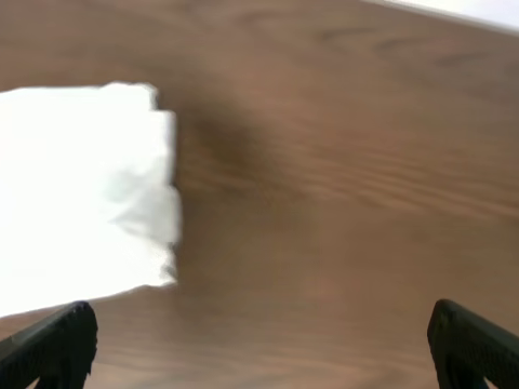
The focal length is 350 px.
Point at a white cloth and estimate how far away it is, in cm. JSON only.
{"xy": [70, 237], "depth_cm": 30.2}
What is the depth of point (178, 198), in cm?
37.4
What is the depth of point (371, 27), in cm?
51.9
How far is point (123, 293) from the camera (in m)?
0.332
